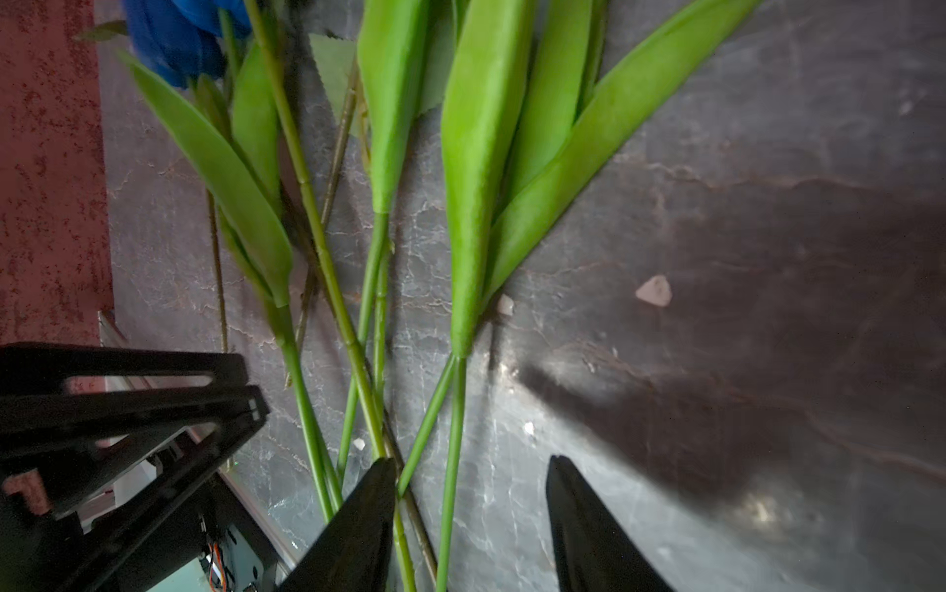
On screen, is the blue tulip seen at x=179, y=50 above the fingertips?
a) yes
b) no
a

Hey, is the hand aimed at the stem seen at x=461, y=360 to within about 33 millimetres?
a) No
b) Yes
b

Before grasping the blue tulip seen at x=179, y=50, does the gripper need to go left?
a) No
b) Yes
b

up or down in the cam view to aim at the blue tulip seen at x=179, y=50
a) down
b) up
b

